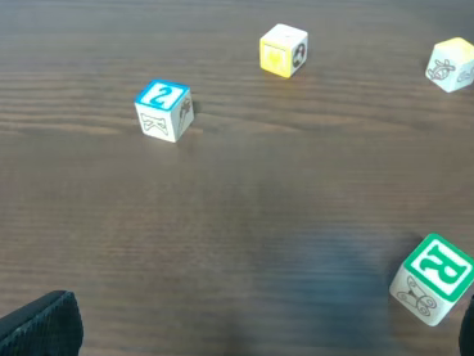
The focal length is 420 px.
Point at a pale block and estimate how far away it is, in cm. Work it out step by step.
Pixel: (163, 102)
Edge pixels: (135, 104), (193, 116)
Size in the image = √((193 − 135)² + (116 − 104)²) = 59 px
Real size ≈ 4.3 cm
Distance from the camera = focal length × real size ÷ size in the image = 420 × 4.3 ÷ 59 = 30.6 cm
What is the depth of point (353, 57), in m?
0.382
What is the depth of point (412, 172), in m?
0.289
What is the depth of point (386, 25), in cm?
42.1
